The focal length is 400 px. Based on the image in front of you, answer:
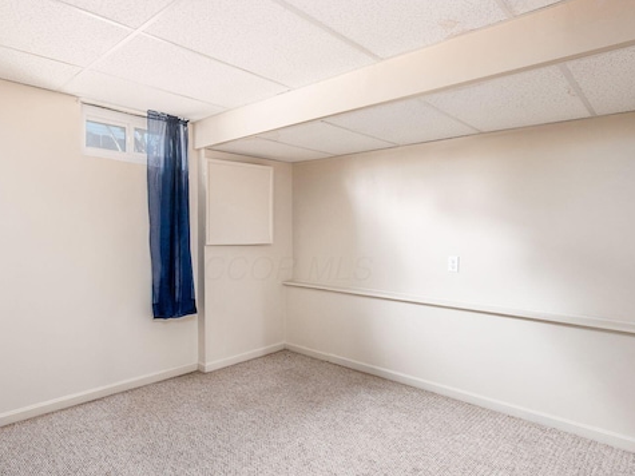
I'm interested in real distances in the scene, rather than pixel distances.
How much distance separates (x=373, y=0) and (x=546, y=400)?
2730mm

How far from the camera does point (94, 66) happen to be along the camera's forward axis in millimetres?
2380

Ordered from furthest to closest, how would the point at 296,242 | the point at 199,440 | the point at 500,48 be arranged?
the point at 296,242 > the point at 199,440 > the point at 500,48

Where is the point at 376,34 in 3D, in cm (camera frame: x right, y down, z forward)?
(28, -99, 209)

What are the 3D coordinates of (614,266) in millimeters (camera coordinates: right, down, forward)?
(1899, 198, 2754)

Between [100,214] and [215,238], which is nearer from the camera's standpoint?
[100,214]

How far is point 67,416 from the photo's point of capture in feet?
8.84

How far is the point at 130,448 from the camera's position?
7.66ft

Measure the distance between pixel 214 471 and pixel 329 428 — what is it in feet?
2.83

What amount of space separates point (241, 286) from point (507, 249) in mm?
2400

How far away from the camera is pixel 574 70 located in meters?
2.06

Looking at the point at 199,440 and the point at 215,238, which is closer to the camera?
the point at 199,440

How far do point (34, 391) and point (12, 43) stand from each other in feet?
7.31

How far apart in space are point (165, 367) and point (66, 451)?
3.99ft

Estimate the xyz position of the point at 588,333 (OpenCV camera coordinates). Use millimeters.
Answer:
(1737, 627, 2709)

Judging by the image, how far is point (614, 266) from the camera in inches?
108

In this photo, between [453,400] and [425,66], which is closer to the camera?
[425,66]

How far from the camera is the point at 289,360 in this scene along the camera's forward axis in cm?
412

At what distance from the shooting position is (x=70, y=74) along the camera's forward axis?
2.50 m

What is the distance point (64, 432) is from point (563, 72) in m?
3.53

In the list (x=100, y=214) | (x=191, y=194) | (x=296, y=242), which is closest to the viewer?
(x=100, y=214)

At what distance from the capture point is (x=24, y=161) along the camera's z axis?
105 inches

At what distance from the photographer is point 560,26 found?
74.8 inches
